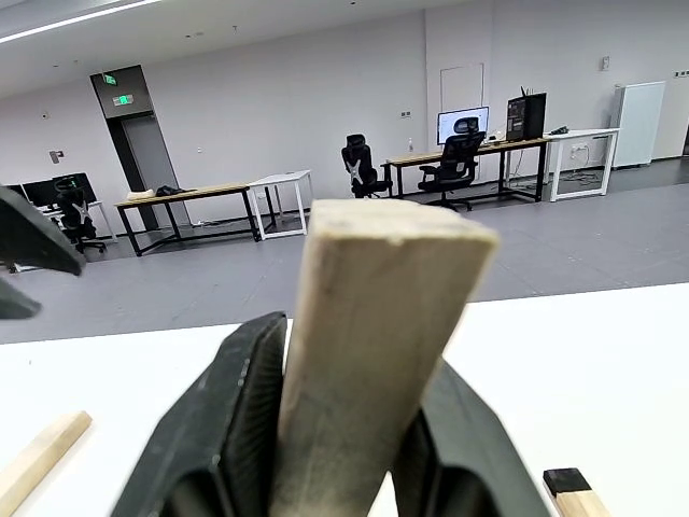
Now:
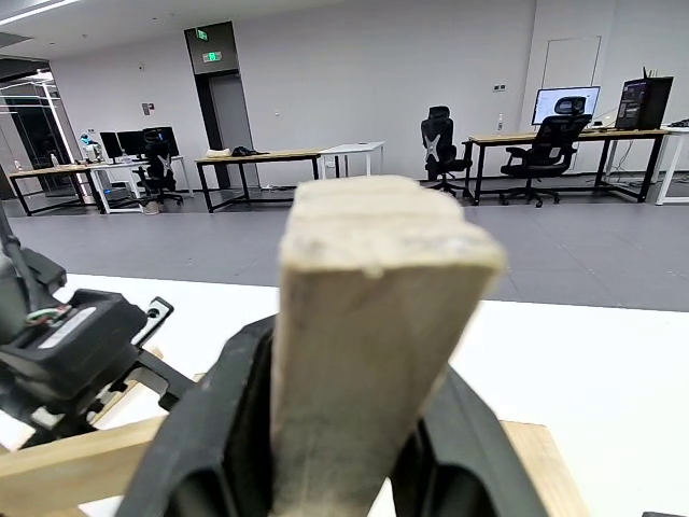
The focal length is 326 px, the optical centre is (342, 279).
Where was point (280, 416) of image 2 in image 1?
on the gripper
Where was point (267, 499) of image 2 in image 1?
on the gripper
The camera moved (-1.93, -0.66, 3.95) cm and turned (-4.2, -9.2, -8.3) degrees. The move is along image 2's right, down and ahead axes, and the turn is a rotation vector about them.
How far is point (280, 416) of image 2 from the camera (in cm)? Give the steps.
In image 1: it moves with the camera, so can't triangulate
Depth ~ 5.9 cm
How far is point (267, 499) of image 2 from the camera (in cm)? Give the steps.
In image 1: it moves with the camera, so can't triangulate
Depth ~ 6.7 cm
